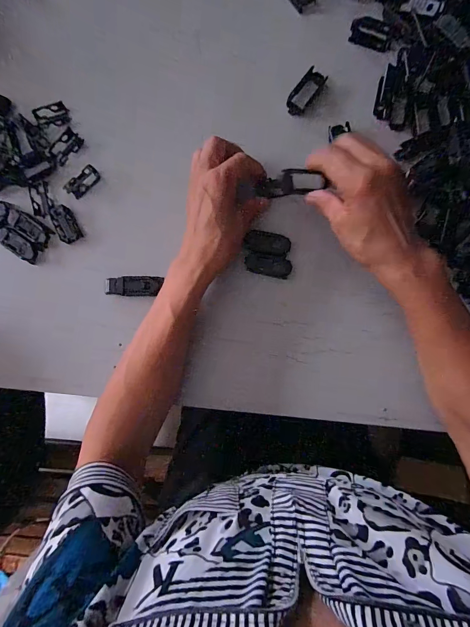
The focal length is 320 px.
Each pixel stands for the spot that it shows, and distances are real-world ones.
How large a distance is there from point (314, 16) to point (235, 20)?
0.09m

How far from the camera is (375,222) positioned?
0.862 feet

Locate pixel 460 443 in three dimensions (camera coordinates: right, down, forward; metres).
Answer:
(0.217, 0.125, 0.310)

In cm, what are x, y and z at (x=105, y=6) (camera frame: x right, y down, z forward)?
(-15.1, -35.6, 37.3)

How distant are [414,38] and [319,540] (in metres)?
0.46

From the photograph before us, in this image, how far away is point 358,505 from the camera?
0.24 meters

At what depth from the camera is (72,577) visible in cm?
20.8

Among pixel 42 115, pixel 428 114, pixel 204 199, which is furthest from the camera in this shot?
pixel 42 115

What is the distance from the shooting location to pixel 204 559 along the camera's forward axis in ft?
0.70

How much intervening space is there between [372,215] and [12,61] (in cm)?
45.0

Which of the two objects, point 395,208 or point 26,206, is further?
point 26,206

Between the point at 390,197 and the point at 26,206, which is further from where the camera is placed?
the point at 26,206

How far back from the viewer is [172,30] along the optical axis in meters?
0.38

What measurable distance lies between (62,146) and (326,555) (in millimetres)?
467

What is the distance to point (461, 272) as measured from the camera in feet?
1.10

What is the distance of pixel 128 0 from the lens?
37.2cm

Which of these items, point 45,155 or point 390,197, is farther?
point 45,155

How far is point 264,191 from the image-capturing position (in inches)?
13.51

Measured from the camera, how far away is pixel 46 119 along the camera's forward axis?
0.37 m

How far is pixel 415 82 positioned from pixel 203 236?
0.902 feet

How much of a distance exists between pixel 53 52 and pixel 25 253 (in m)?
0.24

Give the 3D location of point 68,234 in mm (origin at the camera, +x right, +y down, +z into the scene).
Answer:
(-192, -91, 370)

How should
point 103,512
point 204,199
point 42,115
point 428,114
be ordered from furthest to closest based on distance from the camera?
point 42,115
point 428,114
point 204,199
point 103,512
